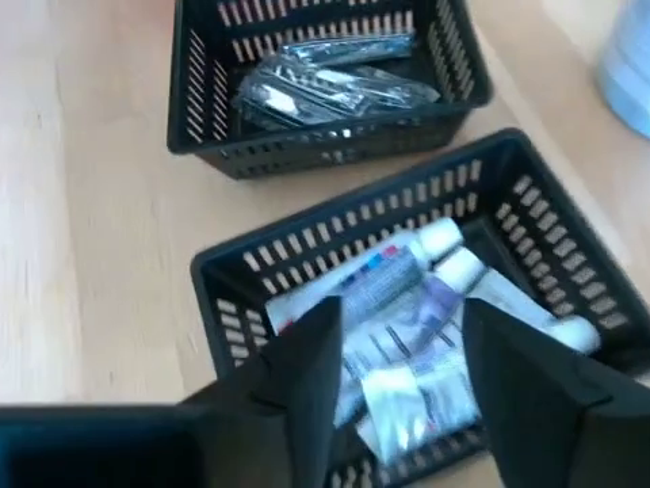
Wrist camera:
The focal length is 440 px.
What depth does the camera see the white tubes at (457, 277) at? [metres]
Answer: Depth: 0.198 metres.
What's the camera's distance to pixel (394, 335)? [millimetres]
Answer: Looks like 194 millimetres.
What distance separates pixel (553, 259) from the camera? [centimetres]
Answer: 18.7 centimetres from the camera.
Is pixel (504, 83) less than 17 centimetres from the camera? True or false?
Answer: False
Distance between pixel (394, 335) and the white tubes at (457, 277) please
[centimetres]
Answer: My estimate is 3.9 centimetres.
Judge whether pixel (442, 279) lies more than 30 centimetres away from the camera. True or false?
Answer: False
